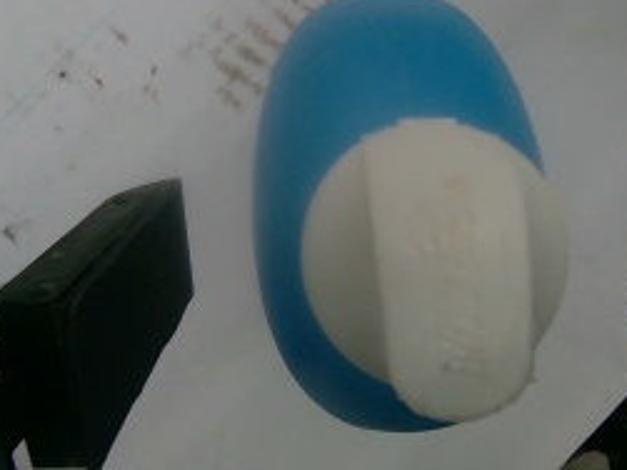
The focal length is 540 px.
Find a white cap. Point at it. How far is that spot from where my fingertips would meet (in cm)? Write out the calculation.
Where the fingertips would meet: pixel (401, 206), depth ≈ 11.4 cm
White cap: pixel (438, 248), depth ≈ 5.6 cm
Forward = object depth - fingertip depth = 5.6 - 11.4 = -5.8 cm
Right of the fingertips ≈ -0.1 cm
Down from the fingertips ≈ 0.1 cm
Straight-line distance = √(forward² + right² + down²) = √((-5.8)² + (-0.1)² + 0.1²) = 5.8 cm
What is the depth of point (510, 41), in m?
0.26
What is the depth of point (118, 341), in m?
0.07
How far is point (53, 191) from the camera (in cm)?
24.7
